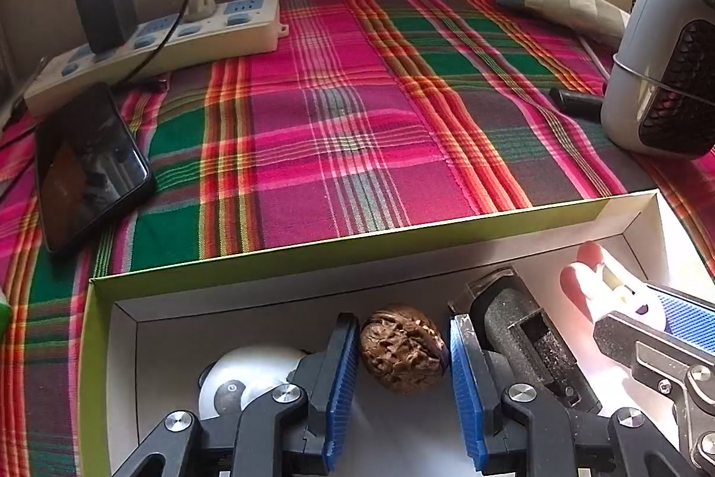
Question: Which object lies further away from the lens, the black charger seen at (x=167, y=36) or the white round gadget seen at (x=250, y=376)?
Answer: black charger

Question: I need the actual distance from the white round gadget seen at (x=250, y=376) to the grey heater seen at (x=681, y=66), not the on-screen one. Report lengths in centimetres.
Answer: 25.9

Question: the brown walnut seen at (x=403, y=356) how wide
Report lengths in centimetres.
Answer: 2.6

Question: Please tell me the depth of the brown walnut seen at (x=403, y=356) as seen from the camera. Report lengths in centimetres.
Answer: 10.5

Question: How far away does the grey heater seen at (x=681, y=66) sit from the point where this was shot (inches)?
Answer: 6.0

